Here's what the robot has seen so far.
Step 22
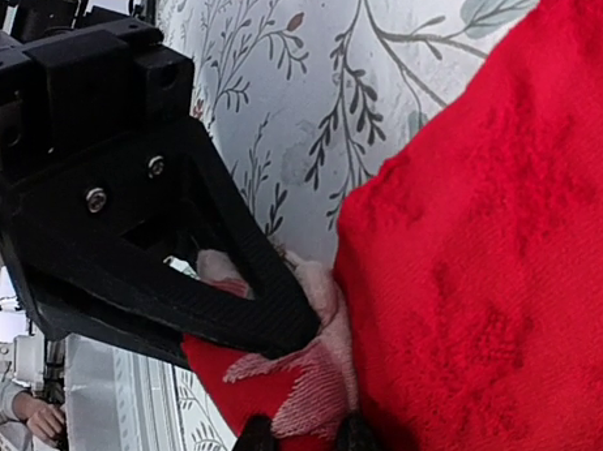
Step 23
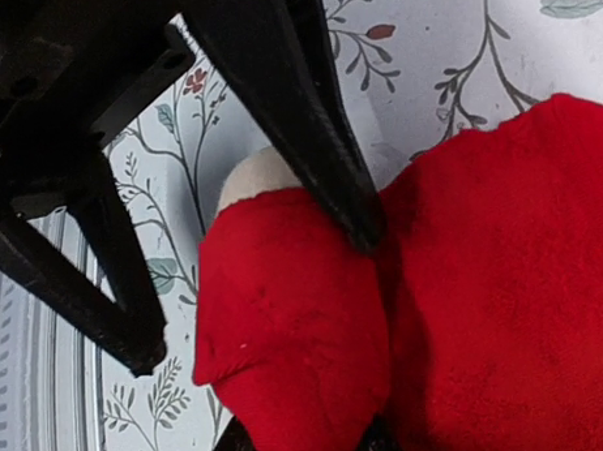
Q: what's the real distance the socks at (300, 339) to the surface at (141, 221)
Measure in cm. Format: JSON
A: {"value_cm": 12.6}
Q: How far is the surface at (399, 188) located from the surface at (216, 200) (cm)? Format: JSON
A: {"value_cm": 7.4}
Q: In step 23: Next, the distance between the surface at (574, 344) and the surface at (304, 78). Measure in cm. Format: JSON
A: {"value_cm": 7.5}
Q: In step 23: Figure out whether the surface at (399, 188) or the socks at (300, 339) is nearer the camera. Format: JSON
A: {"value": "socks at (300, 339)"}
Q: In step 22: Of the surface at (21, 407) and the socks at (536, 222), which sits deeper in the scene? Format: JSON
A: {"value": "surface at (21, 407)"}
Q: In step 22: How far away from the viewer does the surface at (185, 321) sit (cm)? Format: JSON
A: {"value_cm": 9.8}
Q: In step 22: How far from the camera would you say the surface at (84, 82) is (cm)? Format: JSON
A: {"value_cm": 10.3}
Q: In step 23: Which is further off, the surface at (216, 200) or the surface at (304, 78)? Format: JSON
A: {"value": "surface at (216, 200)"}
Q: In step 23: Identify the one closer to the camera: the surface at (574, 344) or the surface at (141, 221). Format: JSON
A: {"value": "surface at (574, 344)"}
